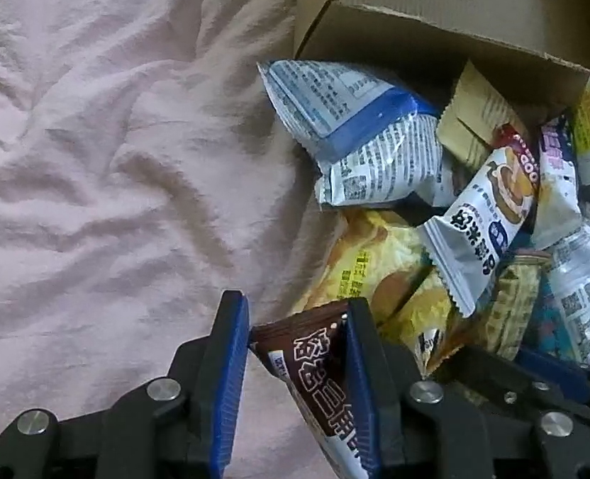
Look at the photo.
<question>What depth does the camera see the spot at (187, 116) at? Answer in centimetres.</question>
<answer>21.7 cm.</answer>
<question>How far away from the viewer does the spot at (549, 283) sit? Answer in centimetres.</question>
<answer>18.2 cm.</answer>
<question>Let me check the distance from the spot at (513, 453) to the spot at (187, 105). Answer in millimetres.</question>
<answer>212 mm.</answer>
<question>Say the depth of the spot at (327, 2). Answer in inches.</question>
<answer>6.7 in.</answer>
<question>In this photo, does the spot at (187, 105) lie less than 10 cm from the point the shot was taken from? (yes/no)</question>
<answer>No.</answer>
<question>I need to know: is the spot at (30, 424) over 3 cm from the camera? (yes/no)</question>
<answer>Yes.</answer>
